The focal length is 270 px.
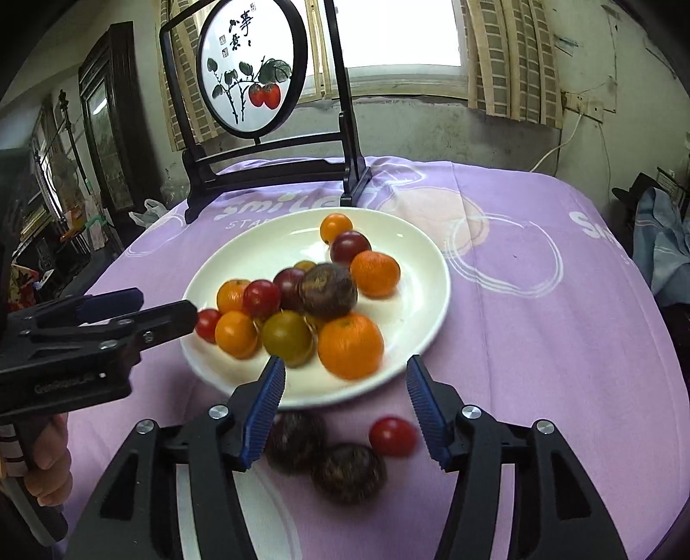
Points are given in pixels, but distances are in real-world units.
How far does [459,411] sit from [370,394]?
0.115 metres

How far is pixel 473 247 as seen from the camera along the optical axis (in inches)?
10.68

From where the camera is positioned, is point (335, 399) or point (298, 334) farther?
point (298, 334)

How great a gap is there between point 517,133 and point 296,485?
112.5 cm

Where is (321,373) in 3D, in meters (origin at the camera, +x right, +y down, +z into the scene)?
(-0.019, 0.059, 0.190)

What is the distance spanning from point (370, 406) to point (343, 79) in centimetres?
40.5

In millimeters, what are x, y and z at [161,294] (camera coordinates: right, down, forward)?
(-254, 1, 301)

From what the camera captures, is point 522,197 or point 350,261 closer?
point 350,261

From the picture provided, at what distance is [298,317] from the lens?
0.628 ft

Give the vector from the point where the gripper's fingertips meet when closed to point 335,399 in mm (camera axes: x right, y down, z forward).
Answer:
(-7, 25, 16)

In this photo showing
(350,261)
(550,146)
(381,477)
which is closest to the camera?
(381,477)

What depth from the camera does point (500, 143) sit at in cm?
75.6

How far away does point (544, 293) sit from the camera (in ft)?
0.693

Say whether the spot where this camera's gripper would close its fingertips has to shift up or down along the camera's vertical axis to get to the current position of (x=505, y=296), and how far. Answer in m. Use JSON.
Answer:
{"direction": "up", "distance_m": 0.034}

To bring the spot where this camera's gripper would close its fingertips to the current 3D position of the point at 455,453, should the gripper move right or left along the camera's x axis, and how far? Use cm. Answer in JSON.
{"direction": "right", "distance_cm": 3.0}

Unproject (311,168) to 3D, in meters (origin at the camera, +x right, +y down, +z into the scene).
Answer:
(-0.060, -0.212, 0.415)

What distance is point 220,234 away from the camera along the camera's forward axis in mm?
377

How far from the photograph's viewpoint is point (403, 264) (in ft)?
0.872

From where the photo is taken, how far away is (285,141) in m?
0.383

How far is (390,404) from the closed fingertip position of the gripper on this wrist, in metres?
0.069

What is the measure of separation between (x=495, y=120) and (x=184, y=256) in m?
1.035

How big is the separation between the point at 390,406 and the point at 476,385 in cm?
6.6

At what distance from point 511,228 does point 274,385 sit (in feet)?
1.071

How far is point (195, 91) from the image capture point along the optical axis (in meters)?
0.760

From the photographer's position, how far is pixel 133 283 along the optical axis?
0.329 metres

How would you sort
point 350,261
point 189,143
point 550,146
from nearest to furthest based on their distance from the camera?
1. point 350,261
2. point 189,143
3. point 550,146

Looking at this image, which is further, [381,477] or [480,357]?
[480,357]
